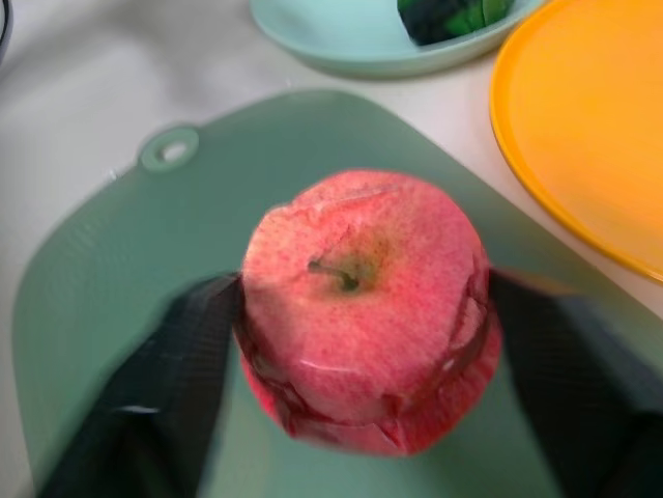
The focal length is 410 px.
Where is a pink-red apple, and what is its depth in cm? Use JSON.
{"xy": [369, 336], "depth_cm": 8.6}
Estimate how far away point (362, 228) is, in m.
0.099
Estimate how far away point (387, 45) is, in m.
0.240
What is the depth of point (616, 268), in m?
0.156
